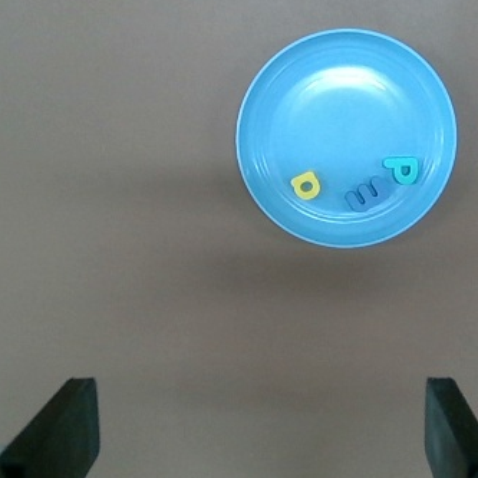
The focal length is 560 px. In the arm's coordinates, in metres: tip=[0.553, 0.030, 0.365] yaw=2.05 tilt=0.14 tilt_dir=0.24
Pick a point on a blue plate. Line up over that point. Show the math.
Blue plate: pixel (346, 124)
Where the gripper would land: (301, 158)
Gap right in the picture ≈ 0.042 m
Gap up in the picture ≈ 0.031 m
Picture right, in the arm's axes = (cos(yaw), sin(yaw)) = (cos(2.05), sin(2.05)) = (-0.461, 0.887)
Picture up, in the arm's axes = (-sin(yaw), cos(yaw)) = (-0.887, -0.461)
Move = gap right × picture right + gap up × picture up = 0.042 × (-0.461, 0.887) + 0.031 × (-0.887, -0.461) = (-0.047, 0.023) m
New position = tip + move = (0.553, 0.030) + (-0.047, 0.023) = (0.506, 0.053) m
Distance to move = √((-0.047)² + 0.023²) = 0.052 m
Already lined up (within 0.02 m)? 0.052 ≥ 0.02, so no
